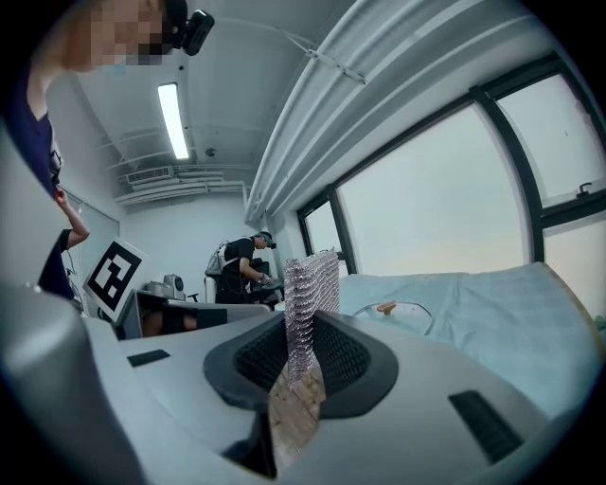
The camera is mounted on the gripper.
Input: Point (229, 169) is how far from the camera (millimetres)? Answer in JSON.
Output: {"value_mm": 2784}
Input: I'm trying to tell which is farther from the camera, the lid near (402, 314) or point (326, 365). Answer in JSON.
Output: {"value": "lid near (402, 314)"}
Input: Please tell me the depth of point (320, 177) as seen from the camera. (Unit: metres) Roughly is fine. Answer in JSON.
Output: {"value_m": 1.48}
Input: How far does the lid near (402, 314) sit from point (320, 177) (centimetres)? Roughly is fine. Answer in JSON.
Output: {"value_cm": 144}
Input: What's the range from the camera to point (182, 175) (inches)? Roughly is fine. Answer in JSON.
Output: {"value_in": 88}
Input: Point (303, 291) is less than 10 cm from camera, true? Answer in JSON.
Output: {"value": true}
